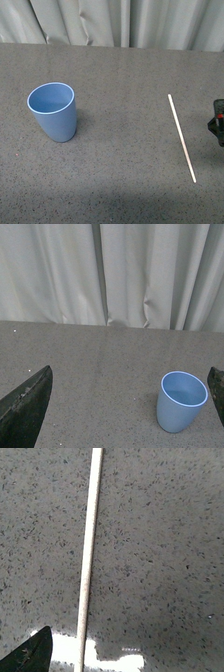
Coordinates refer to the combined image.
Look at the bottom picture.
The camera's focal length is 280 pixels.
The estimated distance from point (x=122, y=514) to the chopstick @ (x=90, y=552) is 36mm.
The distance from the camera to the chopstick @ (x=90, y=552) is 197mm.
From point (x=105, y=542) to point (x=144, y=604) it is 52mm.
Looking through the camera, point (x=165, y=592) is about 189mm away.
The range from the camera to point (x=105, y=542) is 200mm.
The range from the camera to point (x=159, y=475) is 199mm.
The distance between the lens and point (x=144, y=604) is 190mm.
